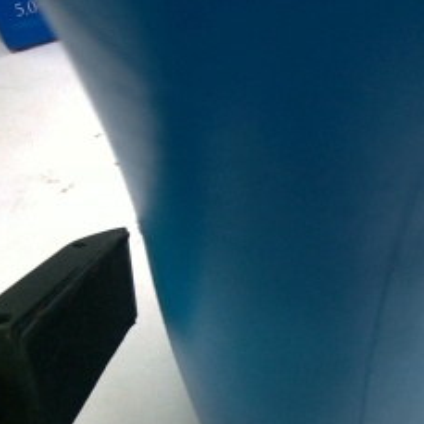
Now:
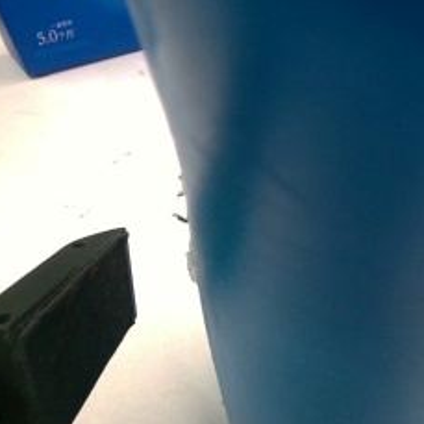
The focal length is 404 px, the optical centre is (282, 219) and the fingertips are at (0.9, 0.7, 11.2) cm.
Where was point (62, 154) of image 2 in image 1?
[44, 129]
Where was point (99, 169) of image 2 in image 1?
[82, 144]
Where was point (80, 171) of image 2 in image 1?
[63, 146]
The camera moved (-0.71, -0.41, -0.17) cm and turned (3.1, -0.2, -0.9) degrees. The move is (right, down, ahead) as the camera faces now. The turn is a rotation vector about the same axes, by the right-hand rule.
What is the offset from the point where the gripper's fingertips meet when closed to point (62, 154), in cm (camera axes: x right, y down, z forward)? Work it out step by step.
Match in image 1: (44, 129)
Lens distortion: small
With the camera's turn undone = (44, 129) rotated by (-3.1, 0.2, 0.9) degrees = (50, 148)
Parallax in x = 50 - 62 = -12 px
Pixels from centre = 50 - 282 = -232 px
Depth = (focal length * move right - pixels from centre * move ahead) / parallax = (404 * (-0.71) - (-232) * (-0.17)) / (-12) = (-286.84 - 39.44) / (-12) = -326.28 / (-12) = 27.2 cm
Right of the camera ≈ -15.0 cm
Down from the camera ≈ -4.4 cm
From the fingertips = (right, down, depth) - fingertips = (-15.0, -4.4, 27.2) - (0.9, 0.7, 11.2) = (-15.9, -5.1, 16.0) cm
Between the fingers? no
